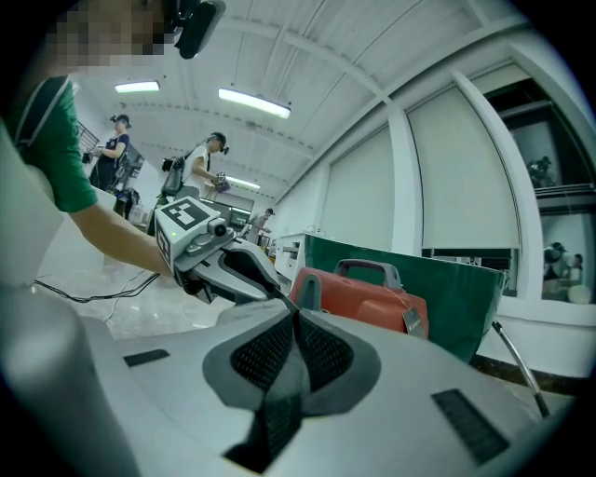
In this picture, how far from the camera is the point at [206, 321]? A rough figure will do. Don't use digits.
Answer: Sixty centimetres
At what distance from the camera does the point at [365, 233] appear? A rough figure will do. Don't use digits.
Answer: One hundred sixty-two centimetres
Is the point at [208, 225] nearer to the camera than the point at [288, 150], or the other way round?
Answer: The point at [208, 225]
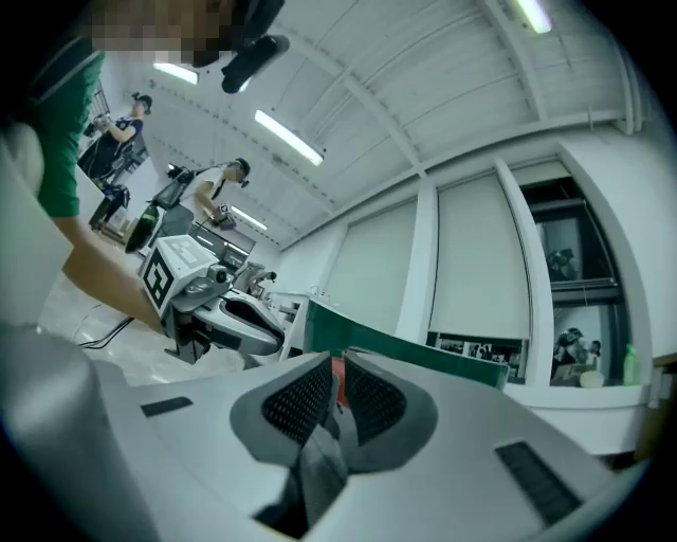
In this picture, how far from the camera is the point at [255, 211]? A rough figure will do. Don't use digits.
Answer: Four hundred twenty centimetres
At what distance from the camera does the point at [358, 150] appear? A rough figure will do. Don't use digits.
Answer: Two hundred two centimetres
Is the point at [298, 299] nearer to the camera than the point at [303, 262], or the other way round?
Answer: The point at [298, 299]
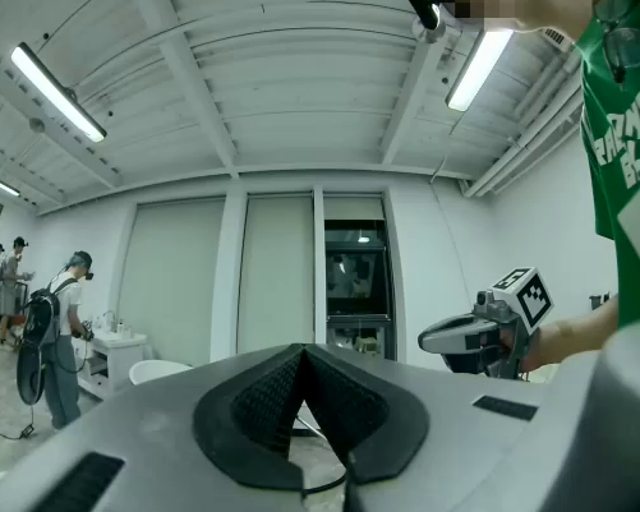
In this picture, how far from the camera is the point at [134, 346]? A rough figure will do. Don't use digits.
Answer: One hundred thirty-five centimetres
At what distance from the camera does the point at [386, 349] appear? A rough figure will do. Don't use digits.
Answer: One hundred ninety-nine centimetres
